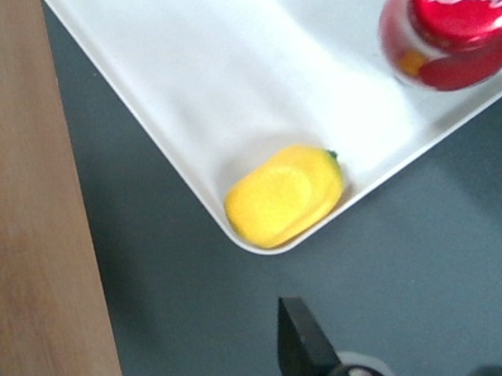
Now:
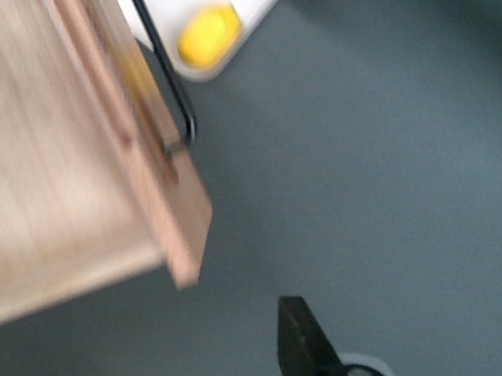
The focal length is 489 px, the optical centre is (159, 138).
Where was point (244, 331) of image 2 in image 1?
out of view
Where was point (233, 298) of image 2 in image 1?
out of view
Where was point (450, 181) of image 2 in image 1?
out of view
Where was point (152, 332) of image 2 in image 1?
out of view
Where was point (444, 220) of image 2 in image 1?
out of view
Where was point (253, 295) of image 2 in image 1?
out of view
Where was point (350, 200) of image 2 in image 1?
out of view
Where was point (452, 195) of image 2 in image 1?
out of view
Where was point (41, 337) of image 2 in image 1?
out of view
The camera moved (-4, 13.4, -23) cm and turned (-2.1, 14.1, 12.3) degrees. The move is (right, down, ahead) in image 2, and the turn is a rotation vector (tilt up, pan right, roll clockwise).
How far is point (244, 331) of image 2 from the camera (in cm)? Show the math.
In image 1: out of view, so can't triangulate
Estimated depth ≈ 64.5 cm
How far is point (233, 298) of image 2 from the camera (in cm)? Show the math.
In image 1: out of view, so can't triangulate
Estimated depth ≈ 63.9 cm
